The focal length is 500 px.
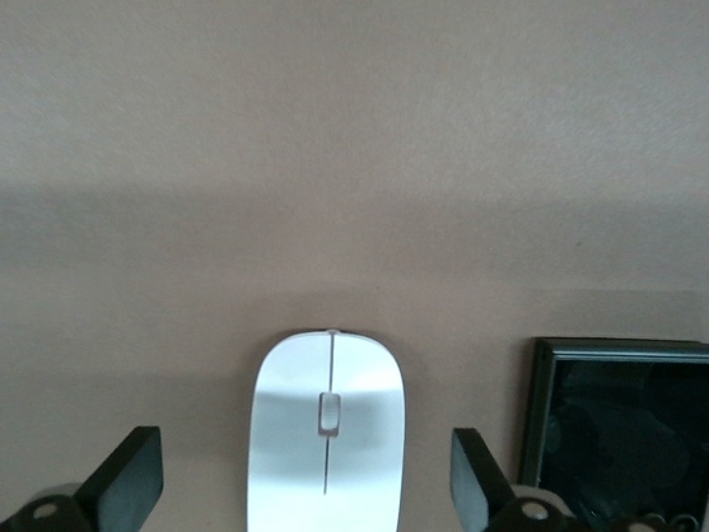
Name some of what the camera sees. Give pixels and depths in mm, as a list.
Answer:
- white oval mouse (326, 451): 173 mm

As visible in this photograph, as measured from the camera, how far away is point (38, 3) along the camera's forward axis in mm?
164

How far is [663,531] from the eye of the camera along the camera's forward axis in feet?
0.32

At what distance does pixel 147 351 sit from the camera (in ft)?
0.61

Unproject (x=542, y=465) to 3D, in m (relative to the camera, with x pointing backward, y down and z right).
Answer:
(-0.193, 0.078, 0.073)

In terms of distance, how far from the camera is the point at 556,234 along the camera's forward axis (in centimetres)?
19.0

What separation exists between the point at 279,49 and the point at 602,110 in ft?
0.39

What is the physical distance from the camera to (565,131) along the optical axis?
18.3 cm

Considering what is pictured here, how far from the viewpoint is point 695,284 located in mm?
197

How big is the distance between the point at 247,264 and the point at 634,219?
14.8cm

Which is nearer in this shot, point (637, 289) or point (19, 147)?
point (19, 147)

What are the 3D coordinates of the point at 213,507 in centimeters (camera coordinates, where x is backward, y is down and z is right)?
(-20.1, 10.0, -5.9)

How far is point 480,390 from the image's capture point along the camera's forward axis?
198 millimetres

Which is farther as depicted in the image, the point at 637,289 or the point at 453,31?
the point at 637,289

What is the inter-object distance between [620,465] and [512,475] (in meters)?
0.04

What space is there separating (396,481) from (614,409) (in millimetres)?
89

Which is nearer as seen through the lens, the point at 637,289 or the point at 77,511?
the point at 77,511

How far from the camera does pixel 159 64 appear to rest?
170mm
